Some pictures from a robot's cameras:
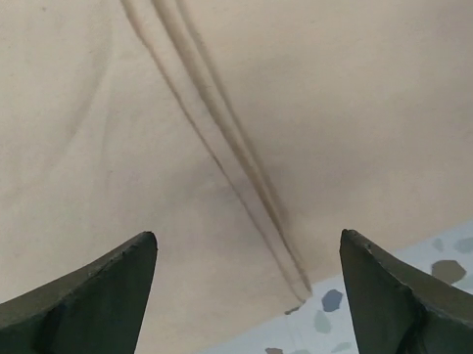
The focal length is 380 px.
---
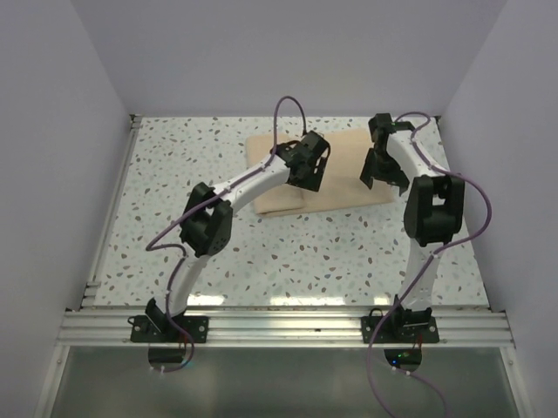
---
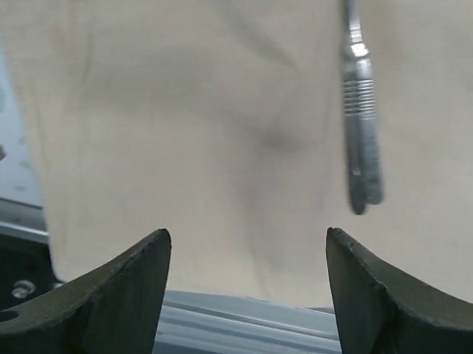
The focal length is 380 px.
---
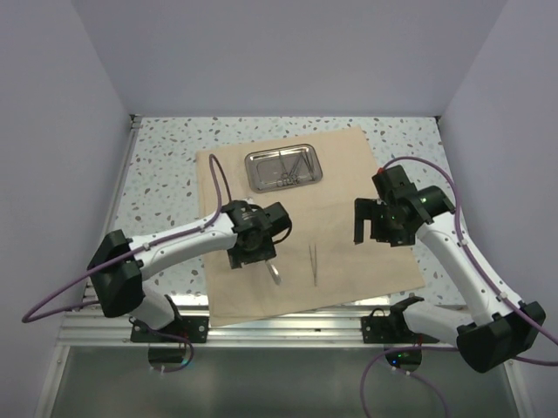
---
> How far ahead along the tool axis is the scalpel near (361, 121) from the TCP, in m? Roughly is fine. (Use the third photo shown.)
About 0.08 m, forward only.
